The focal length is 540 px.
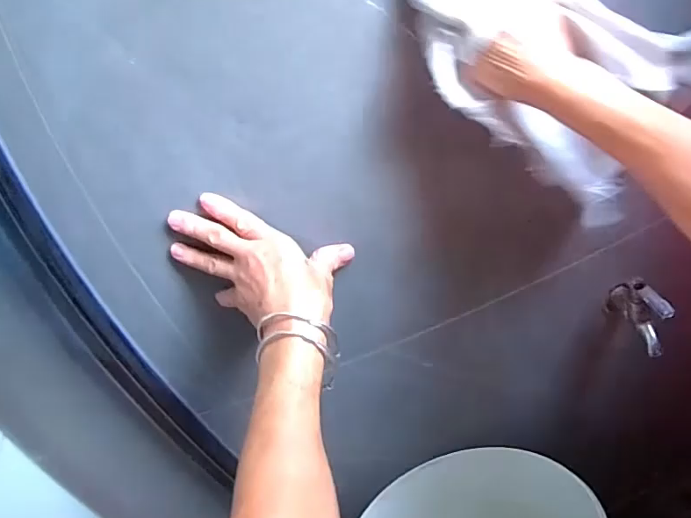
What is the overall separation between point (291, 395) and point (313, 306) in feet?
0.248

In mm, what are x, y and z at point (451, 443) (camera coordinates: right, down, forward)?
(122, 235, 646)

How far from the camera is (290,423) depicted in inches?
13.67

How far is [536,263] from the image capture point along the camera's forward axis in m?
0.521

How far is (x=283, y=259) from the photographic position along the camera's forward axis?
0.426 m

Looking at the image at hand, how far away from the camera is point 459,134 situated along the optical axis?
0.448 metres

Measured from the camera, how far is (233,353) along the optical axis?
1.814ft

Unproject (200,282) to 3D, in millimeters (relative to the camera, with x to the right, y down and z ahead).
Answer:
(-137, 25, 500)

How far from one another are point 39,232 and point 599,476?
0.766 m

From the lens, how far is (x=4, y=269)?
1.513ft

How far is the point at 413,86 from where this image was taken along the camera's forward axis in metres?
0.427

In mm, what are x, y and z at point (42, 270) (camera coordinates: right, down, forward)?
(-289, 24, 457)

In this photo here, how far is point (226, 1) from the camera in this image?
377mm

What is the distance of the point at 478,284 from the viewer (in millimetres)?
529
